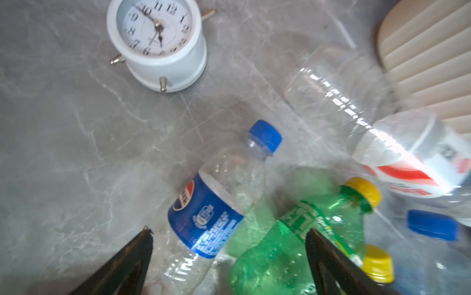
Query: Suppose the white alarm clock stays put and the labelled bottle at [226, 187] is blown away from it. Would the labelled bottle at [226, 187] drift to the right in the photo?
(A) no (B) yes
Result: (B) yes
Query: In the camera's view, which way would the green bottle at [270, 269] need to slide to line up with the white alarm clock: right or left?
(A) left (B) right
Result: (A) left
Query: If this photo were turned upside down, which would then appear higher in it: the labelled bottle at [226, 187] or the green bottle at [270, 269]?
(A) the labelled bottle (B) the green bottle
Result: (B) the green bottle
